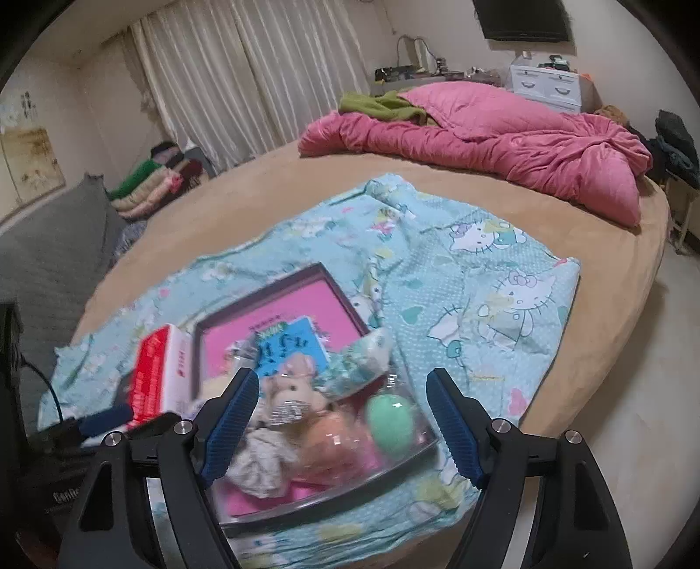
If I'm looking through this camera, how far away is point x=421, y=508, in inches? 6.9 in, roughly.
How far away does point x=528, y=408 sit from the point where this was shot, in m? Around 0.206 m.
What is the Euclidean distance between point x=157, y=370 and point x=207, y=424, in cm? Looks like 25.7 cm.
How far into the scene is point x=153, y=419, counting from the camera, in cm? Maybe 12.6 cm.
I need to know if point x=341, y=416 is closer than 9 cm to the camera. No
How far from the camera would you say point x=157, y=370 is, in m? Approximately 0.260 m.
